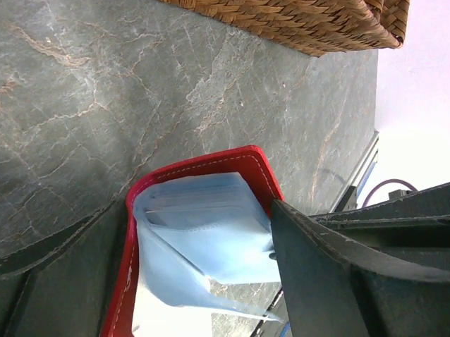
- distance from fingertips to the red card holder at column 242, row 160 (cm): 3.3
